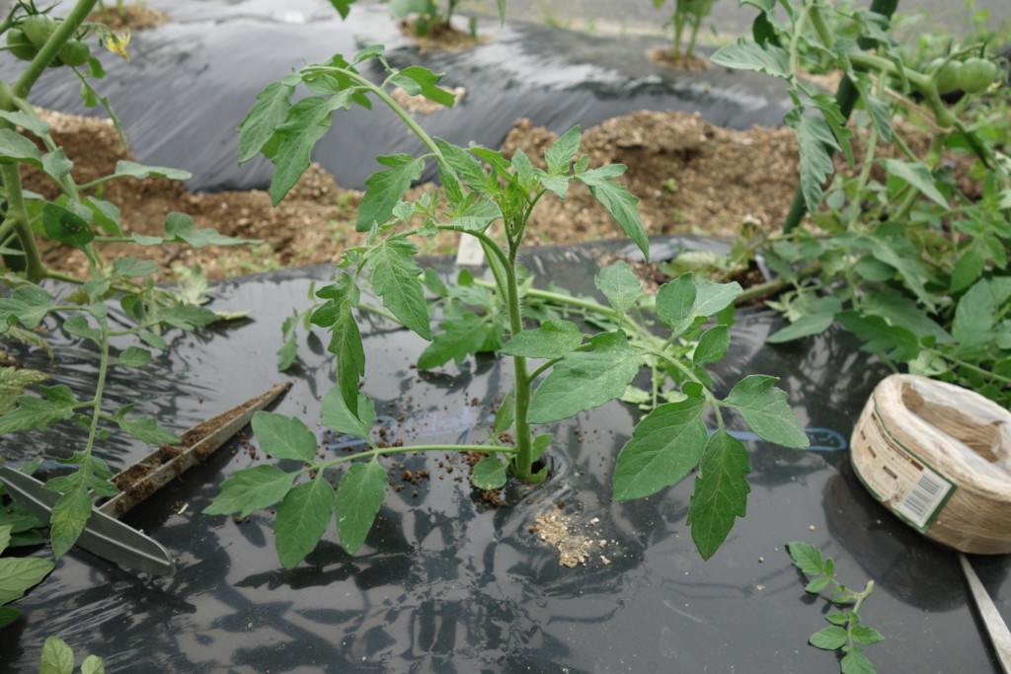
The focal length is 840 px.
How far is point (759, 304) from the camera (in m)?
0.872
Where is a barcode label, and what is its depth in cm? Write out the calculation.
Pixel: (924, 498)
Edges: (910, 520), (939, 475)
Span in pixels = sqrt((939 - 910)**2 + (520 - 475)**2) = 54 px
Physical span ~ 3.9 cm
Depth = focal length * physical span / span in pixels = 840 * 3.9 / 54 = 60.7 cm
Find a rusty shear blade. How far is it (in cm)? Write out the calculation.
Pixel: (181, 455)
Edges: (98, 509), (290, 382)
Span in pixels = sqrt((290 - 98)**2 + (509 - 382)**2) = 230 px
Physical span ~ 17.1 cm
Depth = focal length * physical span / span in pixels = 840 * 17.1 / 230 = 62.5 cm
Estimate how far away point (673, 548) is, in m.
0.598
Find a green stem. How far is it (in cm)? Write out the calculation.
Pixel: (405, 451)
Edges: (291, 473), (513, 449)
Span in pixels = sqrt((513 - 291)**2 + (473 - 449)**2) = 223 px
Physical span ~ 14.4 cm
Depth = focal length * physical span / span in pixels = 840 * 14.4 / 223 = 54.2 cm
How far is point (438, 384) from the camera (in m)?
0.717
